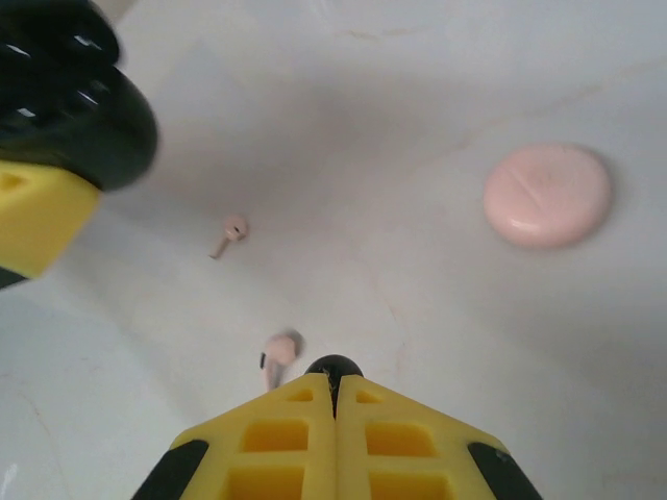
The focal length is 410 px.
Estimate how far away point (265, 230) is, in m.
0.260
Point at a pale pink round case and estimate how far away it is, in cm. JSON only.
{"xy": [547, 193], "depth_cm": 16.6}
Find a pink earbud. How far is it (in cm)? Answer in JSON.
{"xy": [278, 354], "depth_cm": 20.8}
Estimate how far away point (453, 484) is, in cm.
5.5
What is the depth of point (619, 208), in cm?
17.1
